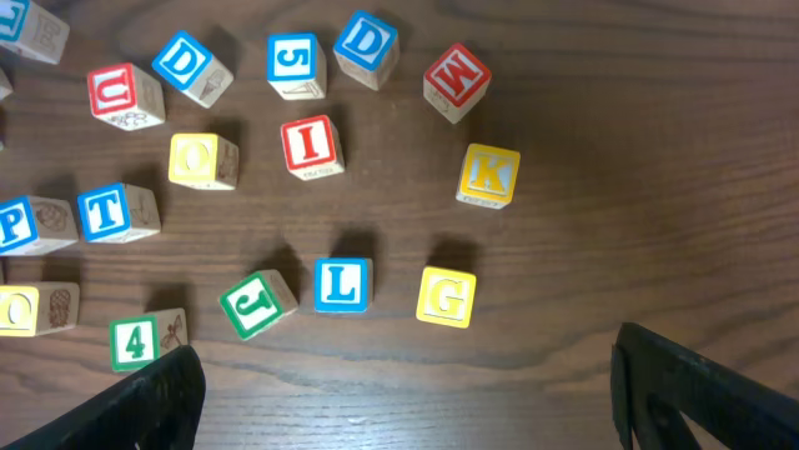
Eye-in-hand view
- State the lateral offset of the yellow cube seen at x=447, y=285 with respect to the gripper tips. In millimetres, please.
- Just about 29 mm right.
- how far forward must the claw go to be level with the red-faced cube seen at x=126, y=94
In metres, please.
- 0.189 m in the pointing direction.
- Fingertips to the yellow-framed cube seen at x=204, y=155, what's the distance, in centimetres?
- 20.4 cm in a straight line.
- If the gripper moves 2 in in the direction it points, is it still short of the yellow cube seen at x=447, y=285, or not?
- Yes.
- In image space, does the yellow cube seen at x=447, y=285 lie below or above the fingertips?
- The yellow cube seen at x=447, y=285 appears above the fingertips in the shot.
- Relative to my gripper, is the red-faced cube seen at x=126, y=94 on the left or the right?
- It's left for the red-faced cube seen at x=126, y=94.
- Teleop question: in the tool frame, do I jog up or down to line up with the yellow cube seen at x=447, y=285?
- Go down.
